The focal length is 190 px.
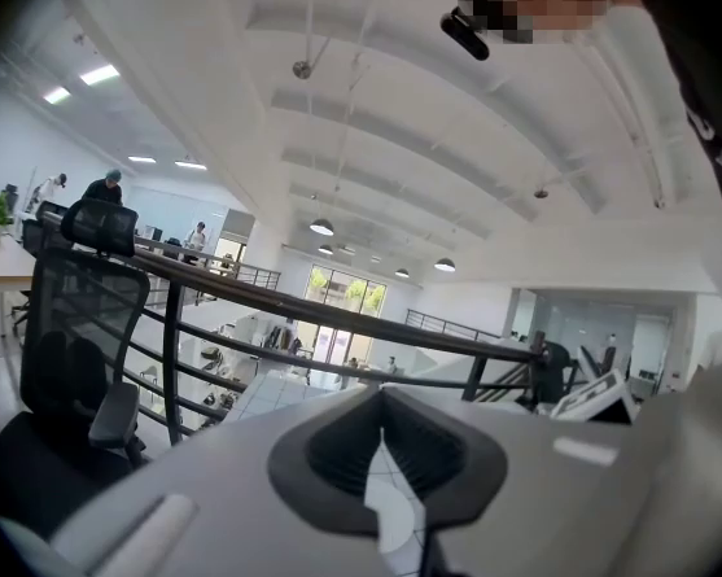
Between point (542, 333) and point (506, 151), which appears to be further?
point (542, 333)

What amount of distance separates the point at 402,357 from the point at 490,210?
16.307ft

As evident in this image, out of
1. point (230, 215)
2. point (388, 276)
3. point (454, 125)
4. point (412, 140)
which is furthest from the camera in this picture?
point (388, 276)

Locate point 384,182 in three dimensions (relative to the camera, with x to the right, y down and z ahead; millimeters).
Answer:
(517, -2474, 4187)

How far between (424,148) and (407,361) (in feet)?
18.912

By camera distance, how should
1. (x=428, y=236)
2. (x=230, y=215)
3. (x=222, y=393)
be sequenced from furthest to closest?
(x=428, y=236) > (x=230, y=215) > (x=222, y=393)

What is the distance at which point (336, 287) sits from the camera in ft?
21.348

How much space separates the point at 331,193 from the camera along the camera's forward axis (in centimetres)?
512.0

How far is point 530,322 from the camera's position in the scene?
393.9cm

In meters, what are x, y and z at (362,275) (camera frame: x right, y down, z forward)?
(0.042, -0.439, 6.577)

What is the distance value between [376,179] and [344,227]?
243.0 centimetres

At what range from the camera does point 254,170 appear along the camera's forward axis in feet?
10.698

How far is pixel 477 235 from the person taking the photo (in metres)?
4.599

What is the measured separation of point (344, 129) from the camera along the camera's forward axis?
284.6cm

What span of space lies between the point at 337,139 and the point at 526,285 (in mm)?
5057

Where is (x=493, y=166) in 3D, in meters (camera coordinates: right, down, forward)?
(2.246, -2.128, 2.625)

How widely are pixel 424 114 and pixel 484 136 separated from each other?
37.09 inches

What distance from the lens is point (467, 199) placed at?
3743 millimetres

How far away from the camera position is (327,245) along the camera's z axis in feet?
20.935

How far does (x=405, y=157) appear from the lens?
10.442ft

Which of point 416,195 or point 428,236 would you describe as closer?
point 416,195

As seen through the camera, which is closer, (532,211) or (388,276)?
(532,211)

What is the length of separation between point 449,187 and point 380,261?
3501mm
